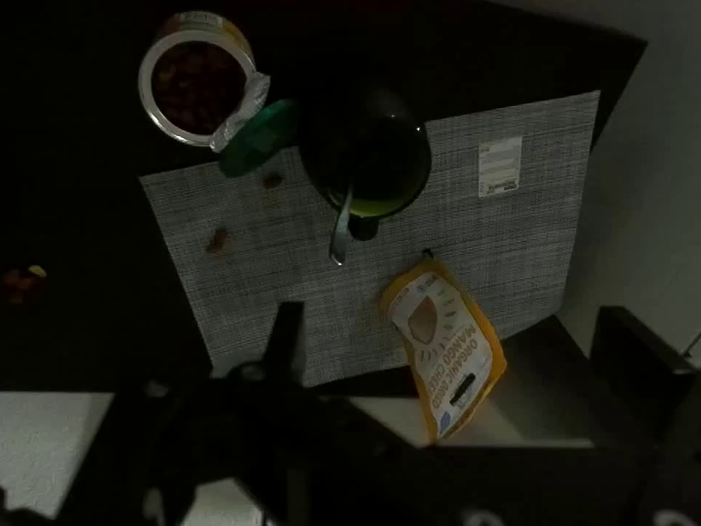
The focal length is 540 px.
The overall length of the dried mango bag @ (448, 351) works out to 17.2 cm.
